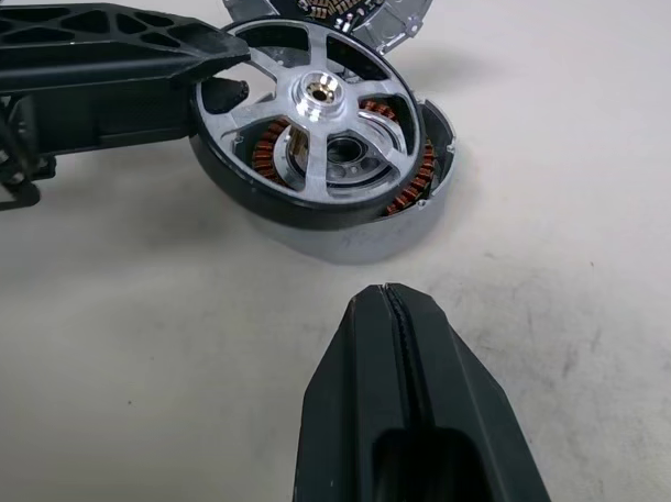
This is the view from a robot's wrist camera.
What's the camera's distance to the surface at x=173, y=65? Report lengths in m. Return JSON.
Answer: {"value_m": 0.113}
How long would a straight line from the rotor at x=311, y=123 to the surface at x=223, y=275 be? Report lengths in m. Return JSON.
Answer: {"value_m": 0.069}
depth of the surface at x=84, y=149
Report lengths in m. Return JSON.
Answer: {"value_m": 0.124}
